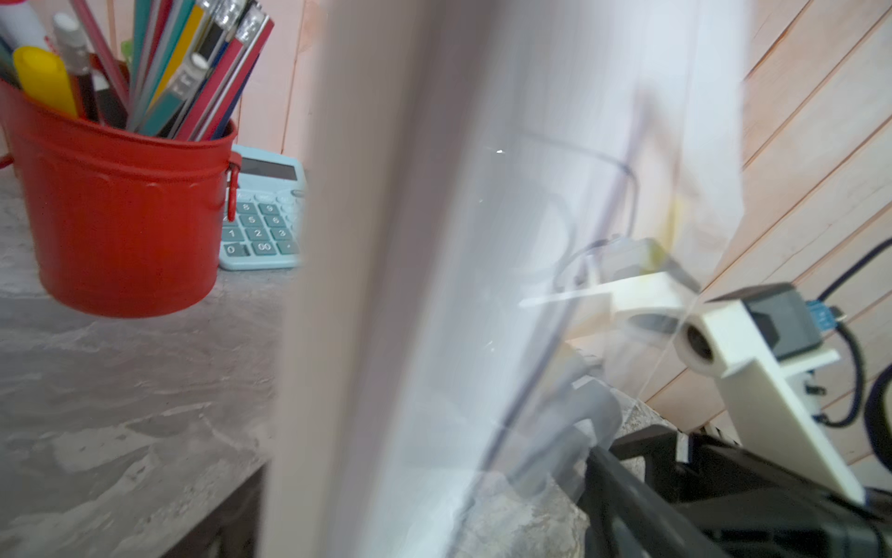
Input: Which way, and how far, should the hand shift sideways to be centered on the red pencil cup (centimetres)? No need to be exact. Use signs: + is right.
Output: -15
Input: What vertical offset, in the gripper frame, lies between the red pencil cup and the gripper's approach axis (centimetres)? No need to be exact. Use signs: + is down.
Output: -6
